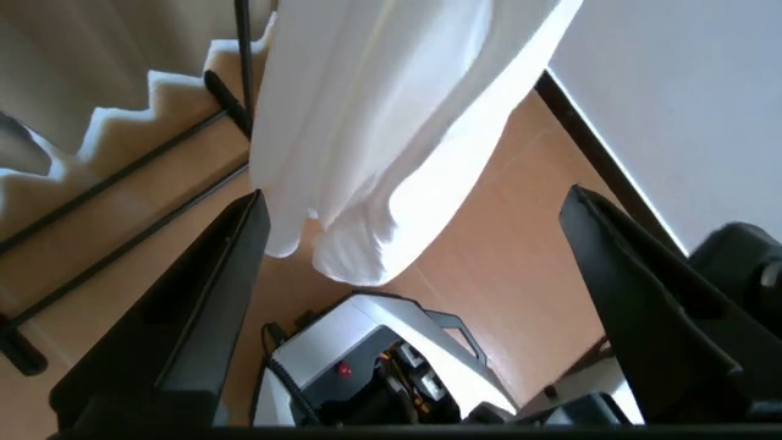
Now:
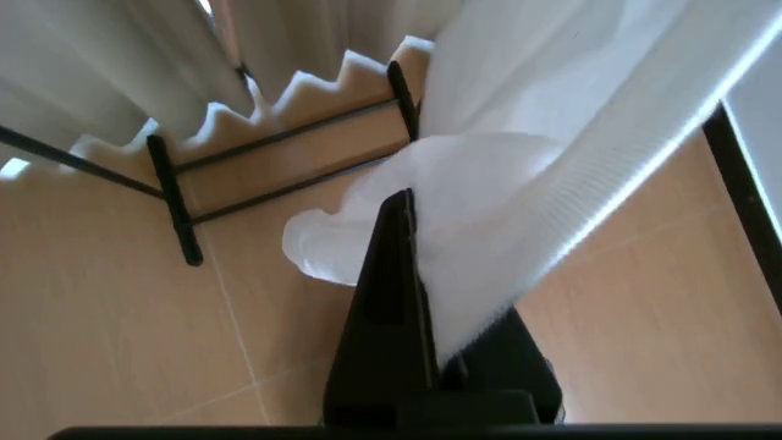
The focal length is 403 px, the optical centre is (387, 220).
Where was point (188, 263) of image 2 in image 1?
[27, 374]
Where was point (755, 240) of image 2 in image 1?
[584, 148]
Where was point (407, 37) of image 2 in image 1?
[214, 42]
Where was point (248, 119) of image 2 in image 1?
[48, 177]
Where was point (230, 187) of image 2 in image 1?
[54, 264]
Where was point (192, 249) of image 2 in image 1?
[25, 357]
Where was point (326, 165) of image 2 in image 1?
[168, 202]
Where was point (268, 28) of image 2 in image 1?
[19, 63]
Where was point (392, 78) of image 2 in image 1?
[213, 89]
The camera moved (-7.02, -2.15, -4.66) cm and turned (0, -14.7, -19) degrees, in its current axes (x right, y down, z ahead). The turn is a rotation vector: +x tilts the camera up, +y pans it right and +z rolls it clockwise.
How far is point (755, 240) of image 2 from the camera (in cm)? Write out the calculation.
Match in image 1: (584, 148)
Lens distortion: small
Corrected for the turn = (584, 148) rotated by (0, 14.7, 19) degrees = (749, 235)
Disparity in x = 749 - 755 = -6 px, too small to triangulate
Depth by eye ~ 134.9 cm
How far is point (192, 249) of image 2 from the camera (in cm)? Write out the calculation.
Match in image 1: (25, 357)
Lens distortion: small
Corrected for the turn = (25, 357) rotated by (0, 14.7, 19) degrees = (159, 245)
Disparity in x = 159 - 192 = -33 px
Pixels from centre = 159 - 387 = -228 px
Depth = (focal length * move right - pixels from centre * move ahead) / disparity = (403 * (-7.02) - (-228) * (-4.66)) / (-33) = (-2829.06 - 1062.48) / (-33) = -3891.54 / (-33) = 117.9 cm
